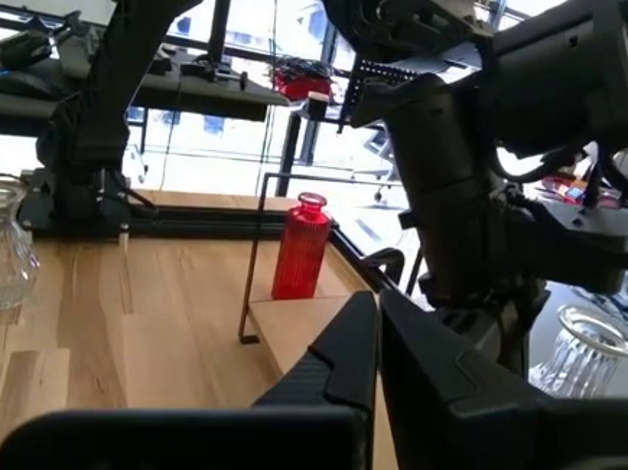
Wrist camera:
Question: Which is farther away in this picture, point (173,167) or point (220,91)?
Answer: Point (173,167)

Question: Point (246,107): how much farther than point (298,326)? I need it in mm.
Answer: 608 mm

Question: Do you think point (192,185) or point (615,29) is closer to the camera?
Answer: Point (615,29)

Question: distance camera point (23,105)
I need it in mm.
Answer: 875 mm

